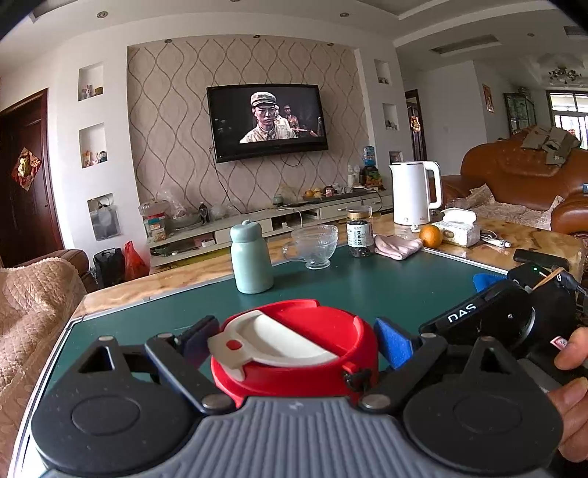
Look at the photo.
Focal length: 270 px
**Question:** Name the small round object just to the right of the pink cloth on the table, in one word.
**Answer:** Orange

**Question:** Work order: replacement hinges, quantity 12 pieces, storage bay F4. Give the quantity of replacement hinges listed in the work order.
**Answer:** 12 pieces

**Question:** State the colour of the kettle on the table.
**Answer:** The kettle is white.

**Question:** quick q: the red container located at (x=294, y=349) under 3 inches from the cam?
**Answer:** nope

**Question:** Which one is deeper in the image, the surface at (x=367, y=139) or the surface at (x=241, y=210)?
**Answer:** It would be the surface at (x=367, y=139).

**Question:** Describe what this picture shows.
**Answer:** A gripper reaches over a table in a living room, with household items on the table and sofas and a wall-mounted screen beyond it.

